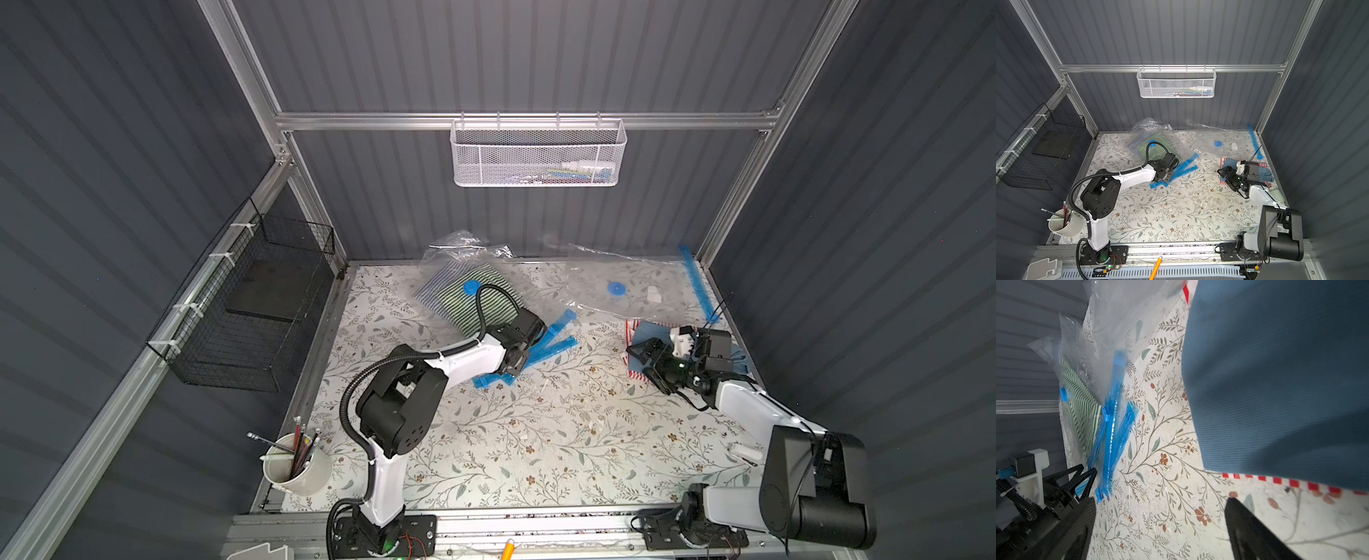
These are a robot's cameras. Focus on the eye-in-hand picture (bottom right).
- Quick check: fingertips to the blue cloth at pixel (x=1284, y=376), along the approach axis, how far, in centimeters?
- 3.1 centimeters
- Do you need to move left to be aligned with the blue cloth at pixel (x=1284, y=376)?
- nope
